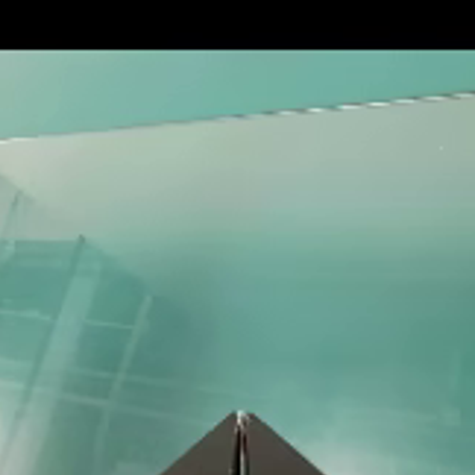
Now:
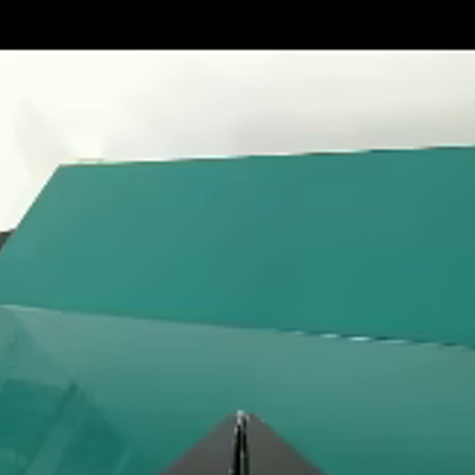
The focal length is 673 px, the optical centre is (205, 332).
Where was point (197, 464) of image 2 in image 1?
on the gripper
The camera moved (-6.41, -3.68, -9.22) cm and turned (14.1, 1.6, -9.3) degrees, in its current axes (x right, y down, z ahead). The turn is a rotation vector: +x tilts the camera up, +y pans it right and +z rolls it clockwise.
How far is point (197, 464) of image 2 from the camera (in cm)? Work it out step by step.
Match in image 1: it moves with the camera, so can't triangulate
Depth by eye: about 13.3 cm
